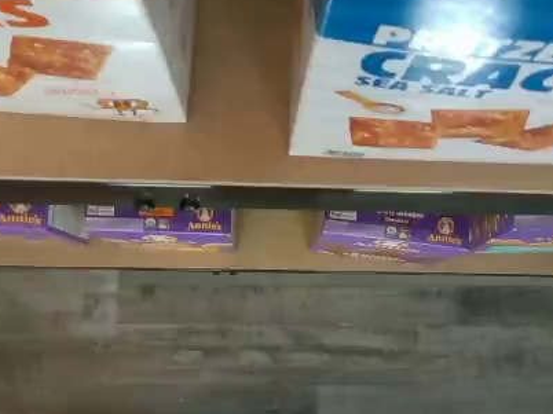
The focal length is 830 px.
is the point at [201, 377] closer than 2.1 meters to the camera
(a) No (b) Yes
(b) Yes
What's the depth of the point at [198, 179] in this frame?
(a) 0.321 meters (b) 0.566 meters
(a) 0.321 meters
